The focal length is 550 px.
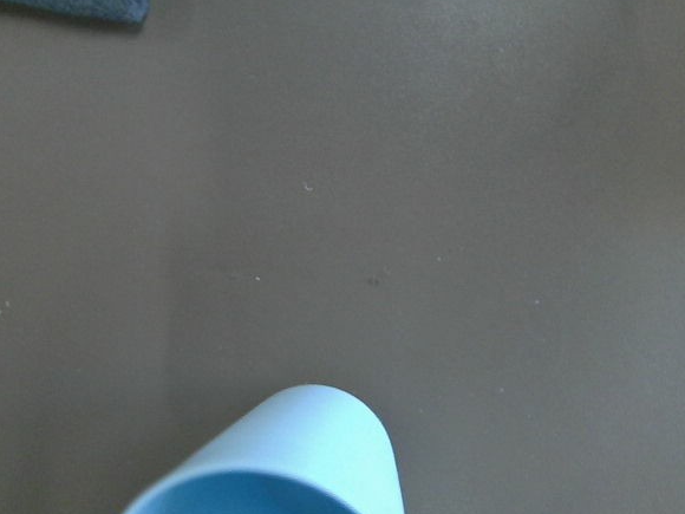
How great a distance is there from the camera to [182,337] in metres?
0.21

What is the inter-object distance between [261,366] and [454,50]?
144mm

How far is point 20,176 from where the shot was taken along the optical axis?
21.7 cm

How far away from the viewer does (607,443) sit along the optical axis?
0.681 ft

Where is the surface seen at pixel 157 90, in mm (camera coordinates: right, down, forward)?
(-72, -65, 215)

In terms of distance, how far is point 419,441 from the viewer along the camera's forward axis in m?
0.21

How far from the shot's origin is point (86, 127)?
0.709ft

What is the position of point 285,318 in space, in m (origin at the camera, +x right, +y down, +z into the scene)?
(-0.022, 0.024, 0.213)

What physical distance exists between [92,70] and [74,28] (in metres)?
0.02

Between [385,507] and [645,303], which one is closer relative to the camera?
[385,507]

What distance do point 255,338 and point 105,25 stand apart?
0.14 metres

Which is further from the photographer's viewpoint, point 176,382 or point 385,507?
point 176,382

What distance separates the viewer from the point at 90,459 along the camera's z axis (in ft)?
0.70

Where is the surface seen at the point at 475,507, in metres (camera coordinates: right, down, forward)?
(0.051, 0.096, 0.209)

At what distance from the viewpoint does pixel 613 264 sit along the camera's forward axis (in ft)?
0.68

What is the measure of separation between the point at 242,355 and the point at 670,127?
0.19 m

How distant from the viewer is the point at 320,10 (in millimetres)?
214

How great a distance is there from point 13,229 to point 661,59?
26.2 cm

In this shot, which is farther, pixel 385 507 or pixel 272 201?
pixel 272 201

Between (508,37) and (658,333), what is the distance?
0.422 feet

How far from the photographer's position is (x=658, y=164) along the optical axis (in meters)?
0.21
